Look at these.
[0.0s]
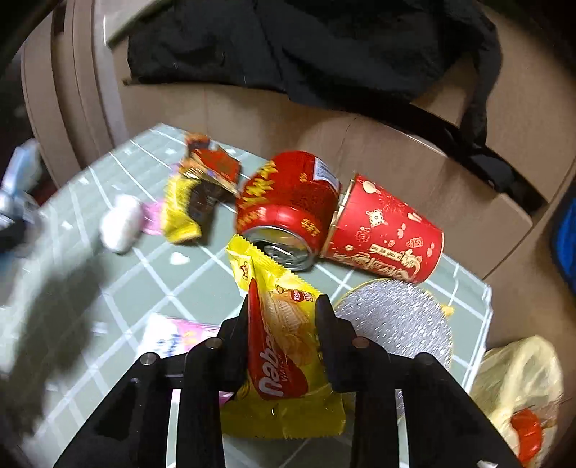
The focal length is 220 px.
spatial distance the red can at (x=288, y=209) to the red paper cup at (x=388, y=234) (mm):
69
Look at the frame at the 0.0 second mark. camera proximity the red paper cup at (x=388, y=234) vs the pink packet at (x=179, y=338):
pink packet
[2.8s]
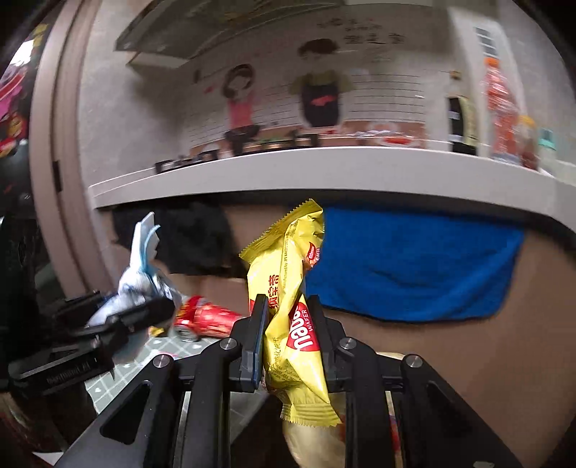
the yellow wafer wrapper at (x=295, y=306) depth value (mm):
100
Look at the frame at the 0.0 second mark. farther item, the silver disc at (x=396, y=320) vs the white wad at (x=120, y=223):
white wad
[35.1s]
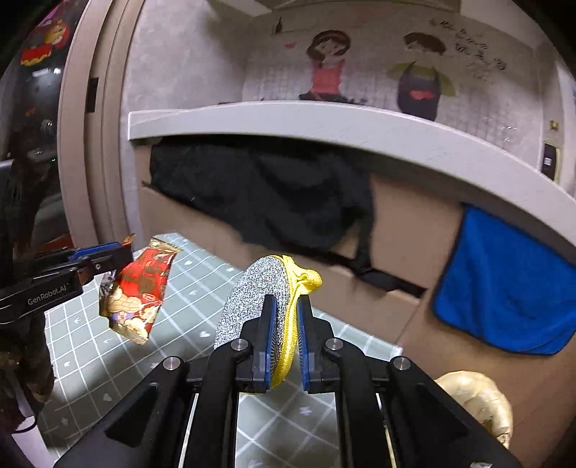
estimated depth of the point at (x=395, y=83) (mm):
585
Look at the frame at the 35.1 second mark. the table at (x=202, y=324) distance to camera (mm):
333
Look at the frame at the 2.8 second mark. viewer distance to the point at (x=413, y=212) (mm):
244
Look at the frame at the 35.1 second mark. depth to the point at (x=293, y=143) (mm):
311
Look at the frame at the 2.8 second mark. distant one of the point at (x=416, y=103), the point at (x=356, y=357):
point at (x=416, y=103)
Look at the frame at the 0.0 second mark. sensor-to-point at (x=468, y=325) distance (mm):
143
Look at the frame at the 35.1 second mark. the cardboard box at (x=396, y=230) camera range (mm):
275
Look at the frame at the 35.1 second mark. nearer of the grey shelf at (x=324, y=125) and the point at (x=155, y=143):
grey shelf at (x=324, y=125)
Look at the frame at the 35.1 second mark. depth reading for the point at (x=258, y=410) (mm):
218
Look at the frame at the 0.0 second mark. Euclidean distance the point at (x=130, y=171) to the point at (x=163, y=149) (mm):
67
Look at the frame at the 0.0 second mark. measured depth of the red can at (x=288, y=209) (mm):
143
